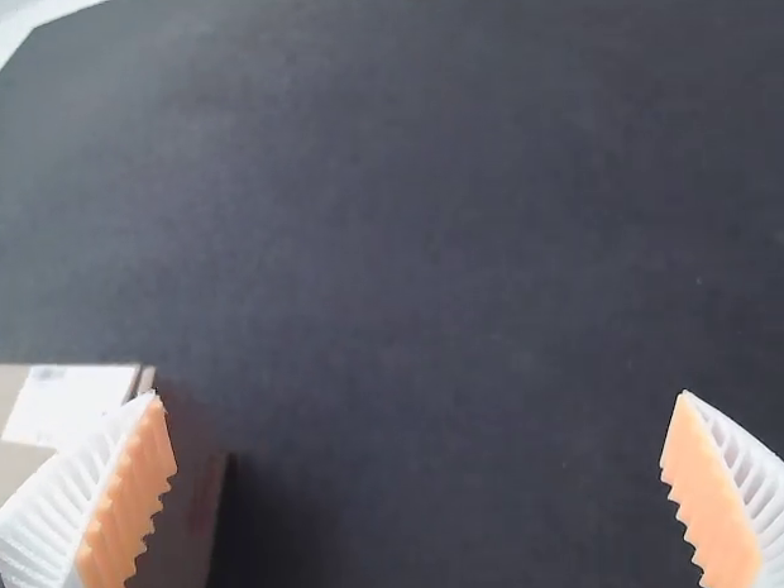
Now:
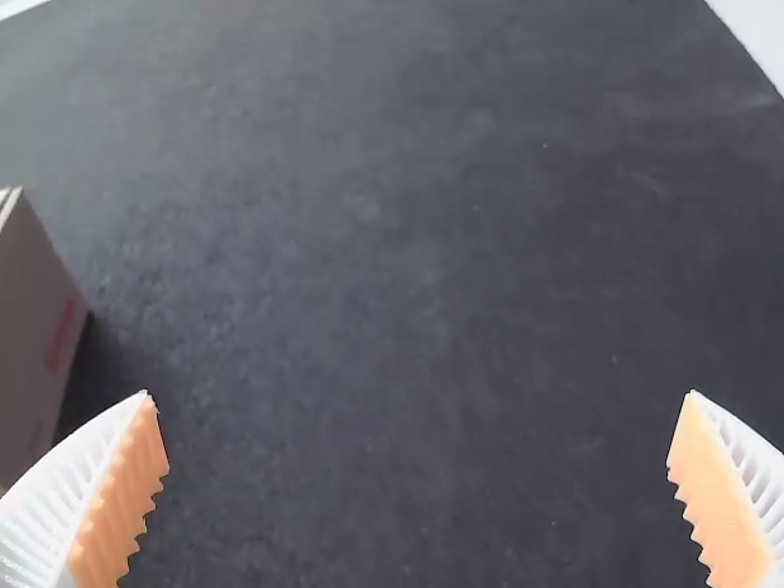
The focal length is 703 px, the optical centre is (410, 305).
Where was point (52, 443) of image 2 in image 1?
out of view
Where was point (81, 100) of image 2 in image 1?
[190, 147]
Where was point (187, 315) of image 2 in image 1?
[347, 479]
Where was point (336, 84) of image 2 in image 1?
[489, 176]
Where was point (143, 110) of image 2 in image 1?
[267, 178]
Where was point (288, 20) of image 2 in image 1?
[424, 67]
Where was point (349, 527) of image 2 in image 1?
out of view
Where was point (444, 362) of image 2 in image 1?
[605, 560]
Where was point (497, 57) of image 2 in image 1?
[659, 157]
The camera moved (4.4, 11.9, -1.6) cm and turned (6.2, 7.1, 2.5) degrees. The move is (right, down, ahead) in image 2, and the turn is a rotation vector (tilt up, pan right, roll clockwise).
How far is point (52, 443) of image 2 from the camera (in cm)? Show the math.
In image 1: out of view, so can't triangulate
Depth by eye ≈ 28.9 cm
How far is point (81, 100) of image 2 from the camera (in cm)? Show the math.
In image 1: (190, 147)
Lens distortion: too large to triangulate
Depth by eye ≈ 52.4 cm
